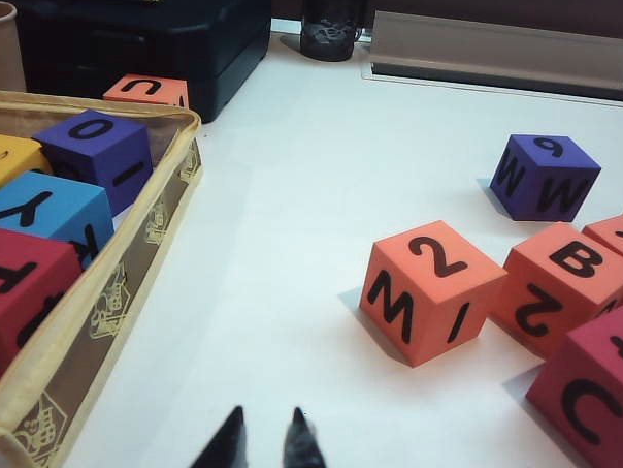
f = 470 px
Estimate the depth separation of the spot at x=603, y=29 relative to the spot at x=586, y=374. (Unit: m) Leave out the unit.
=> 0.461
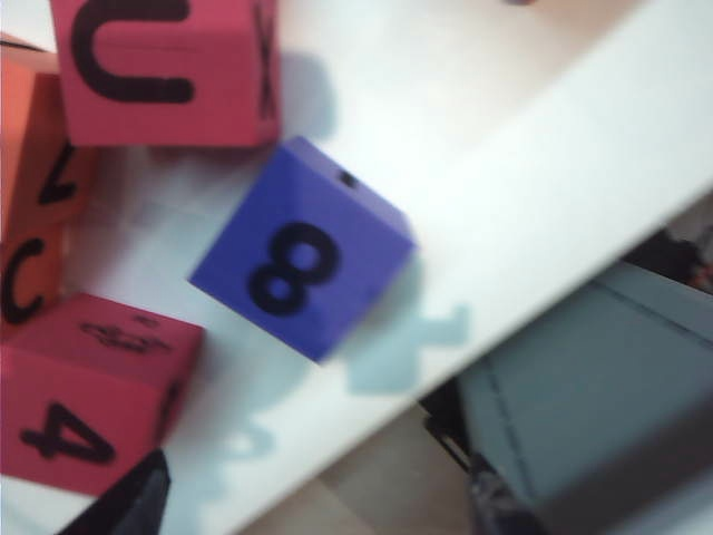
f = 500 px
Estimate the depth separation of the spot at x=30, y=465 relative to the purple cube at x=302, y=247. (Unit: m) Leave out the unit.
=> 0.024
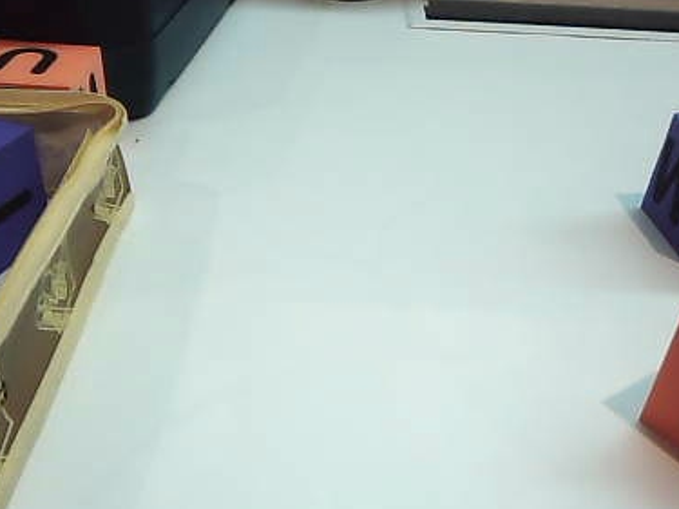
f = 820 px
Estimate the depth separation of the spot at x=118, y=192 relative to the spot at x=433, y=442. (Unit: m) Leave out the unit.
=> 0.095
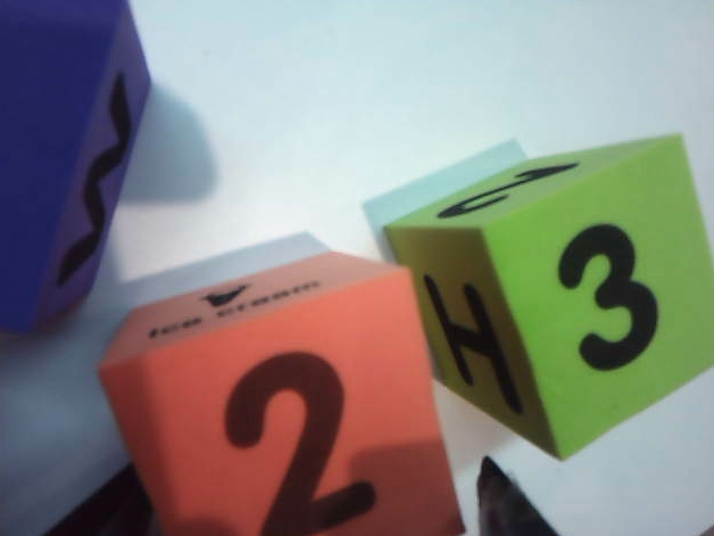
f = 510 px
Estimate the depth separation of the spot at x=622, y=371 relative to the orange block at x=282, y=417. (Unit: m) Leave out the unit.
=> 0.021
